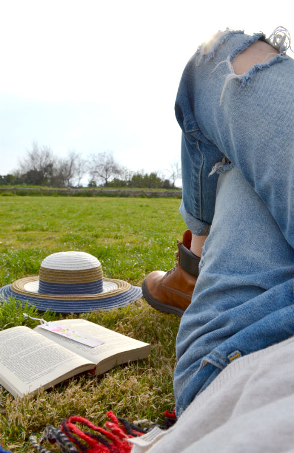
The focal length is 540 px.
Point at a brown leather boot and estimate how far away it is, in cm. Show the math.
Location: (173, 281)
Edge pixels: (159, 309), (190, 232)
Size in pixels = √((190 − 159)² + (309 − 232)²) = 83 px
Actual size ≈ 18.2 cm
Distance = focal length × actual size / size in pixels = 540 × 18.2 / 83 = 118.4 cm
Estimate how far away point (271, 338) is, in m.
0.673
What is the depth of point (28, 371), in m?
0.917
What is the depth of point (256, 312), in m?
0.701
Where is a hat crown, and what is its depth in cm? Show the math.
Location: (70, 274)
Edge pixels: (38, 274), (103, 274)
Size in pixels = 103 − 38 = 65 px
Actual size ≈ 15.6 cm
Distance = focal length × actual size / size in pixels = 540 × 15.6 / 65 = 129.6 cm
